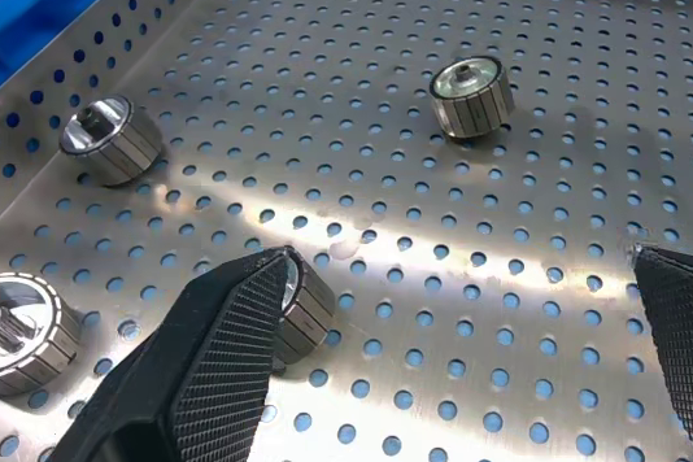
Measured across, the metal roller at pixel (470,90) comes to 3.7 cm.
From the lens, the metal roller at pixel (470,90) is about 24.0 cm away.
